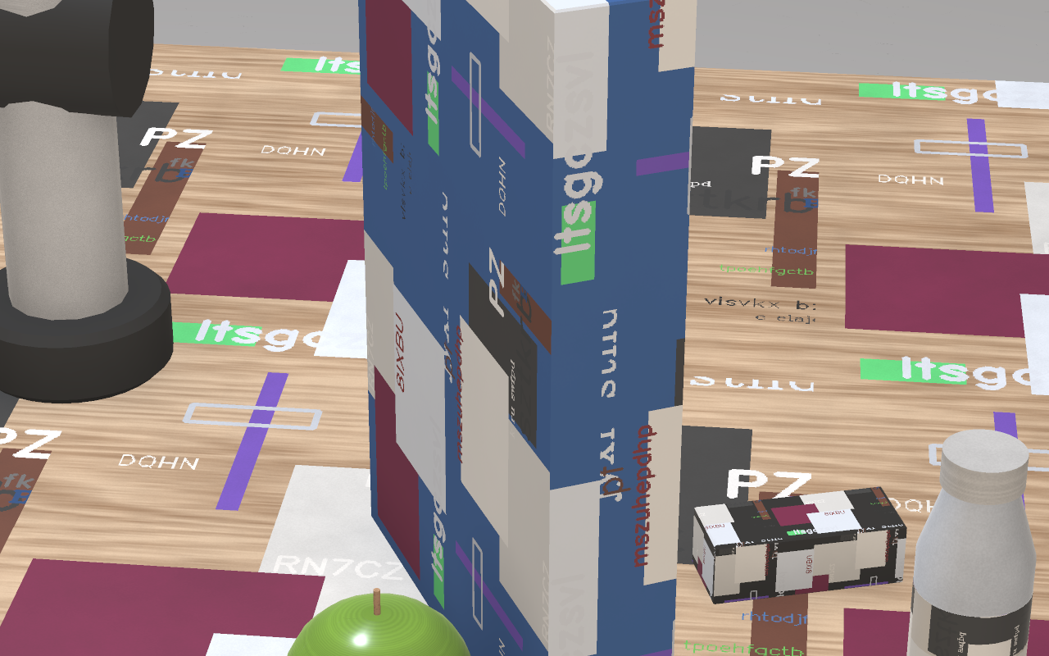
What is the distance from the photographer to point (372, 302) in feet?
3.703

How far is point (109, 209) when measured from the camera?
126.0 centimetres

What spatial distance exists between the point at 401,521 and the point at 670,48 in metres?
0.314

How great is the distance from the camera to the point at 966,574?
3.181 feet

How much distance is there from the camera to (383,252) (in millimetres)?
1102

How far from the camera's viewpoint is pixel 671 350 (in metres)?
0.950

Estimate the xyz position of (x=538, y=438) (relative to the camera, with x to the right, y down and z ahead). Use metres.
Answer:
(0.005, 0.038, 0.959)

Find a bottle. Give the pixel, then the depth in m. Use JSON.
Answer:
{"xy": [975, 553], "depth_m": 0.968}

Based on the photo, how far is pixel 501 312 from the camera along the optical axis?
3.196 ft

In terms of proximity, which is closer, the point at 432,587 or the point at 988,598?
the point at 988,598

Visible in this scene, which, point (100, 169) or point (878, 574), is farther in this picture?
point (100, 169)

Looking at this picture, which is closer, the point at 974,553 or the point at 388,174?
the point at 974,553

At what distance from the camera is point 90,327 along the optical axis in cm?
126.4

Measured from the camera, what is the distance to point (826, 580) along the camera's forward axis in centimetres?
113.4

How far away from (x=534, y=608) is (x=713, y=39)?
3.072 metres

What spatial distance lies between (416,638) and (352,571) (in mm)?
157

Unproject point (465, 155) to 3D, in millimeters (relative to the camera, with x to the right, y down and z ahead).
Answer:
(-21, -61, 983)

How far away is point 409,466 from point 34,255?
0.241m
